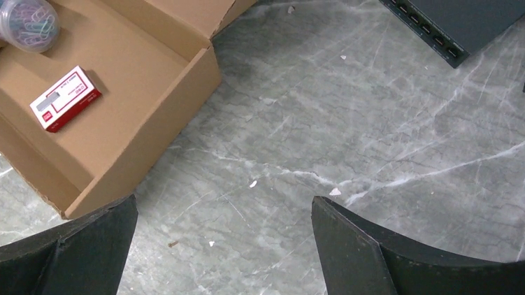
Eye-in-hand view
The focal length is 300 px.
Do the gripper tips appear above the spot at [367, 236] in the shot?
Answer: Yes.
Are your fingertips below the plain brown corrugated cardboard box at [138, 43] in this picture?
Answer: Yes.
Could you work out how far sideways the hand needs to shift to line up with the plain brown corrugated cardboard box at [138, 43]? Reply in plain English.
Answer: Measured sideways from the fingers, the position of the plain brown corrugated cardboard box at [138, 43] is 10.4 cm left.
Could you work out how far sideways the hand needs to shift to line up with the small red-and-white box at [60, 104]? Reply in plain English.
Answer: Measured sideways from the fingers, the position of the small red-and-white box at [60, 104] is 18.0 cm left.
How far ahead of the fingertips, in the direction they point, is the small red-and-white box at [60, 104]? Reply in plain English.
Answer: Only counting the approach direction, the small red-and-white box at [60, 104] is forward of the fingertip plane by 17.2 cm.
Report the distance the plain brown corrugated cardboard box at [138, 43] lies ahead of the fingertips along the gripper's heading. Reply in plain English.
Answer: Along where the gripper points, the separation between its tips and the plain brown corrugated cardboard box at [138, 43] is 23.9 cm.
